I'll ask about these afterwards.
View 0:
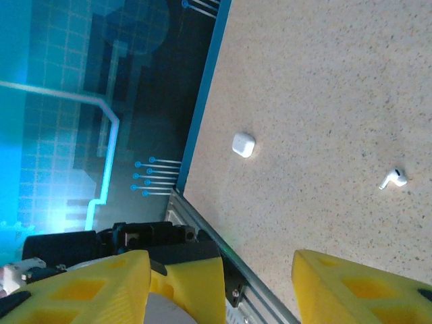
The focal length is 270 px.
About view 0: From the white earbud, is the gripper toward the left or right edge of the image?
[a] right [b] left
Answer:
b
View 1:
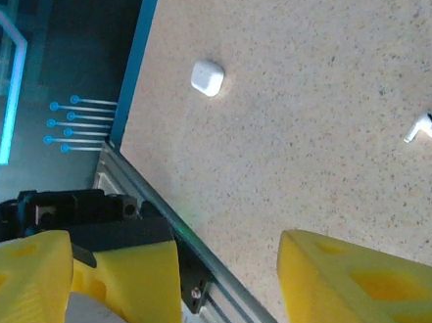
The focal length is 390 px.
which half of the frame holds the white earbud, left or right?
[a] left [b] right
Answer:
b
